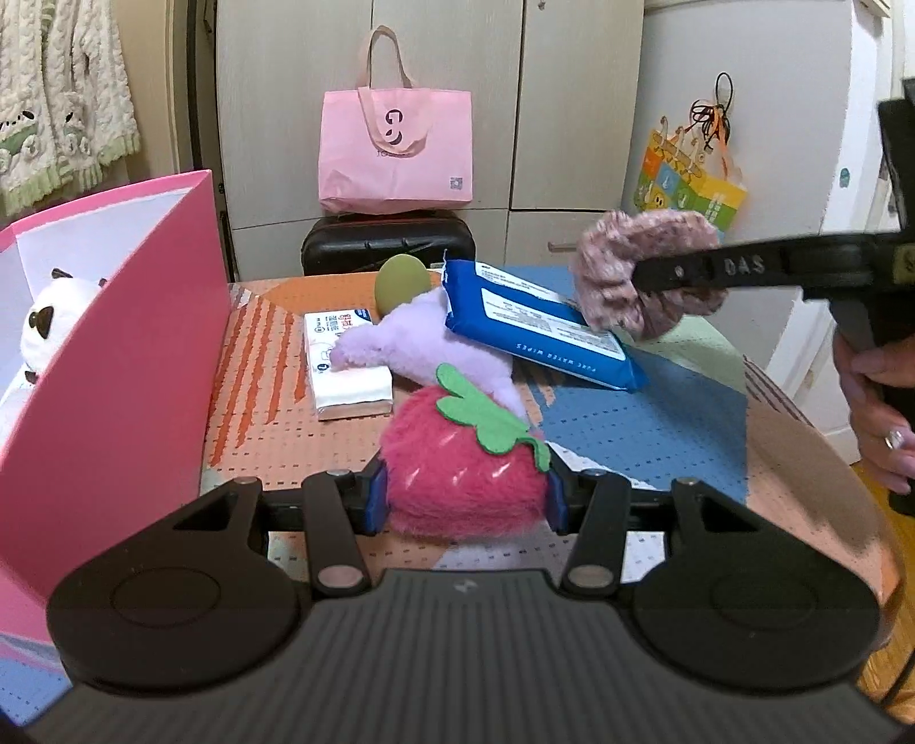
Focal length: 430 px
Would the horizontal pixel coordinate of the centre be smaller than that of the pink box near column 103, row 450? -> No.
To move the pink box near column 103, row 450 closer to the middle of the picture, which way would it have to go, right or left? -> Right.
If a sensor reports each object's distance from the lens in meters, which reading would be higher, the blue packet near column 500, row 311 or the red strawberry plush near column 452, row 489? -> The blue packet.
